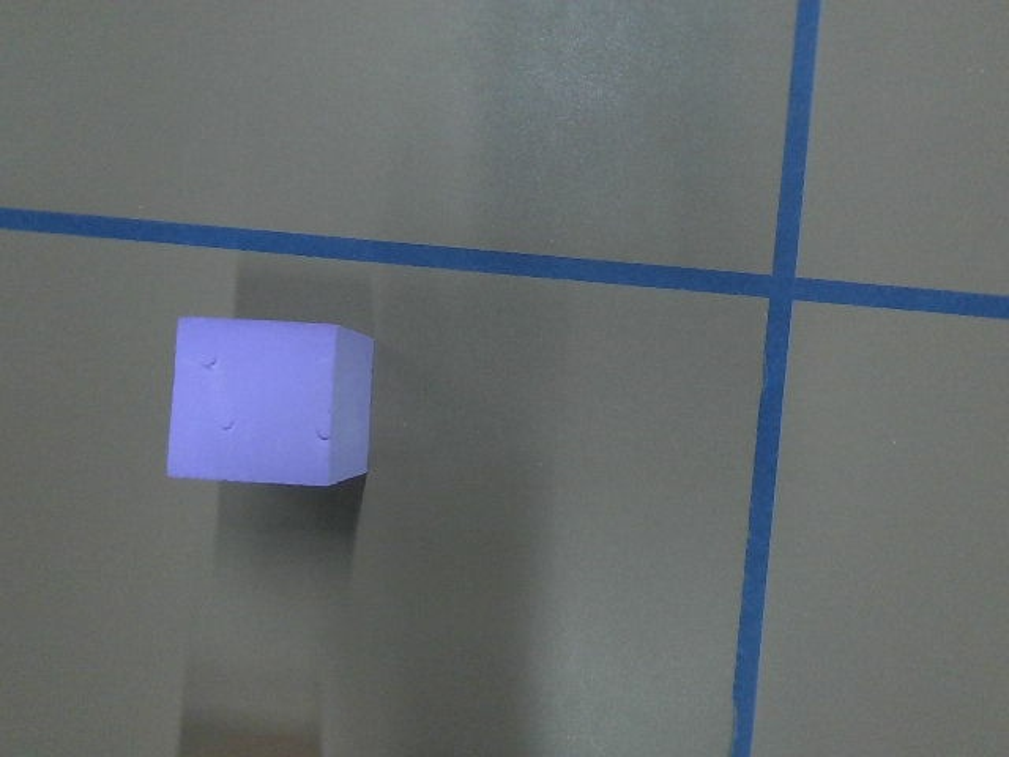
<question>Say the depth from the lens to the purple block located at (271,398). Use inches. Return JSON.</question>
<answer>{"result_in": 10.7}</answer>
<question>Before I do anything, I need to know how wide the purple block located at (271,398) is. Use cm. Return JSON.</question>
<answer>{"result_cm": 7.9}</answer>
